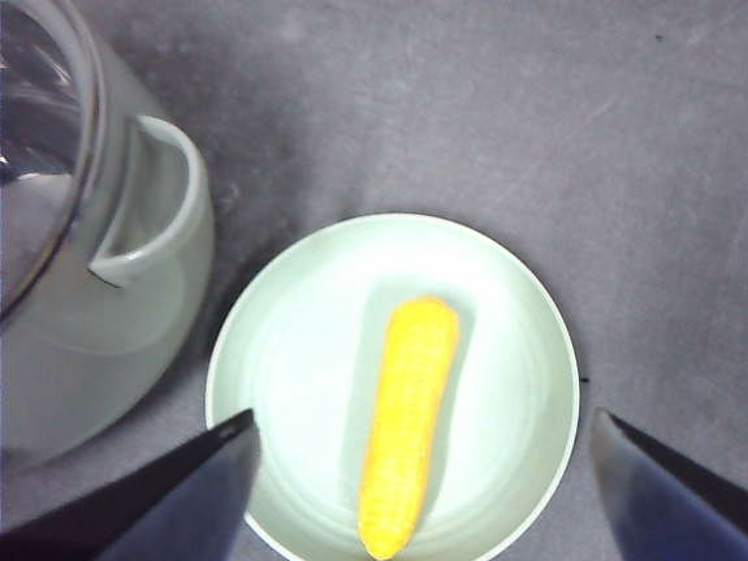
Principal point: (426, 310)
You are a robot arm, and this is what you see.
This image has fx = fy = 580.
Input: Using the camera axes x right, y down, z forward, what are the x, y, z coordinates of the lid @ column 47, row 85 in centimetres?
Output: [-21.7, -12.9, 33.5]
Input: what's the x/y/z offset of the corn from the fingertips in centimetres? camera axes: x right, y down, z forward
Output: [-0.2, -1.5, 17.7]
